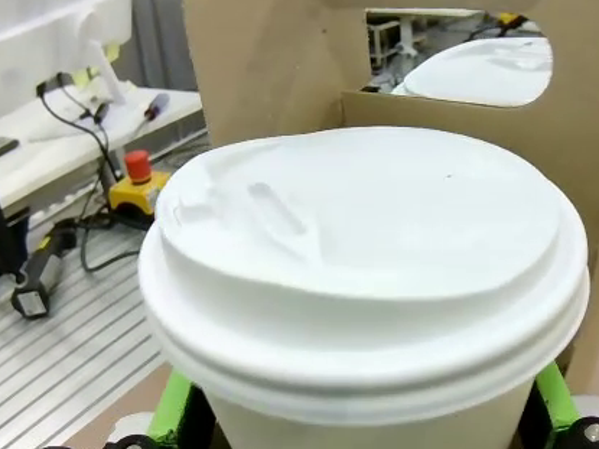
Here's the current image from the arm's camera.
In this picture, how far from the camera is pixel [18, 189]?
71.0 centimeters from the camera.

How far from pixel [477, 28] is pixel [67, 15]?
Roughly 166.5 centimeters in a straight line.

Which is nearest the camera out of pixel [168, 429] and pixel [477, 28]?
Closer: pixel [168, 429]

Which lies at the greater depth: pixel [311, 45] or pixel [35, 166]?
Pixel [35, 166] sits farther back.

Which is nearer to the camera, would you say: pixel [13, 445] or pixel [67, 15]?
It's pixel [13, 445].

how far is it pixel [311, 45] to pixel [18, 189]
Best guess: 70.6 centimeters.

How far apart are pixel [35, 166] and pixel [168, 429] in real space, point to point?
Close to 78.0 centimeters.

